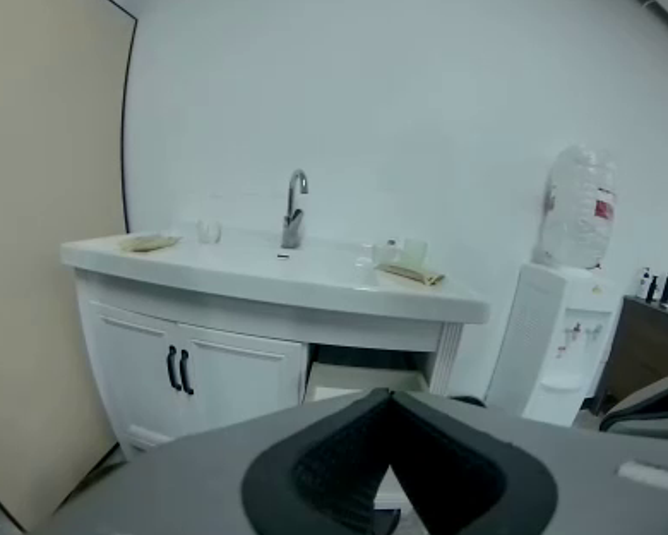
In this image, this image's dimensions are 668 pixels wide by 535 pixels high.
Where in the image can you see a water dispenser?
[567, 304]

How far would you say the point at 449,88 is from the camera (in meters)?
0.771

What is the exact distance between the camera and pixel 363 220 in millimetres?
903

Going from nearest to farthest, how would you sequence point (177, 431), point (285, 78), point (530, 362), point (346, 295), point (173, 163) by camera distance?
point (346, 295) → point (177, 431) → point (530, 362) → point (285, 78) → point (173, 163)

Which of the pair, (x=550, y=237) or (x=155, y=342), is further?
(x=550, y=237)

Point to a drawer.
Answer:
(355, 383)

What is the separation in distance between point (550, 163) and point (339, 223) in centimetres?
88.5

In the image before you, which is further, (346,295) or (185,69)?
(185,69)

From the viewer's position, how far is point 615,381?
2.827ft

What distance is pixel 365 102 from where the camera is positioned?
0.821 meters

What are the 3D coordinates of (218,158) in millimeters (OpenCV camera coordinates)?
(-441, -400, 920)

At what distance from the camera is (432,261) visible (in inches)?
35.51

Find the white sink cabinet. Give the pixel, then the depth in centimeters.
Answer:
(269, 331), 52.5 centimeters

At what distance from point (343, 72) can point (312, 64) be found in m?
0.120

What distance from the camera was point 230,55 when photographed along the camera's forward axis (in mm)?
842

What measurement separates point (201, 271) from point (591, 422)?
1.937m

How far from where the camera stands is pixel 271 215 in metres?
0.936

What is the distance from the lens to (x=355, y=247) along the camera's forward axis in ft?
3.012

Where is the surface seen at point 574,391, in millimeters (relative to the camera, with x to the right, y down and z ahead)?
(885, 485, 656)

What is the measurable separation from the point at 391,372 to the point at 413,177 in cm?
65.8
